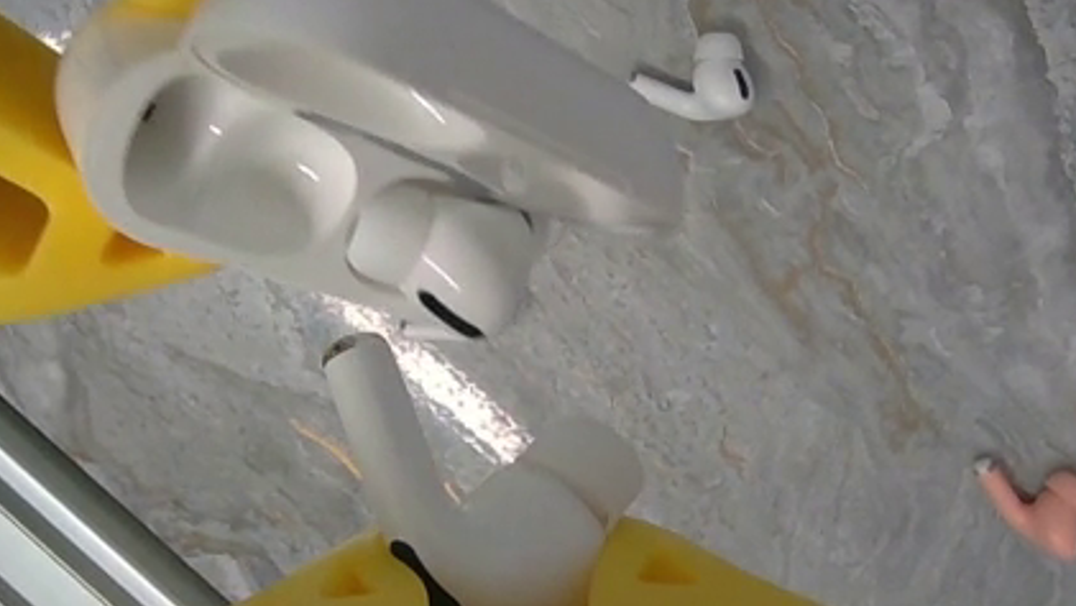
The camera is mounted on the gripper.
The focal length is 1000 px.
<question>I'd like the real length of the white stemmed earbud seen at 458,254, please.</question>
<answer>It's about 2.1 centimetres long.</answer>
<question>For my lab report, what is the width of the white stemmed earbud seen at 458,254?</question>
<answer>It's about 1.4 centimetres across.</answer>
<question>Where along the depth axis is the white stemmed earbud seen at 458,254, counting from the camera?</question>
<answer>Somewhere near 11.1 centimetres.</answer>
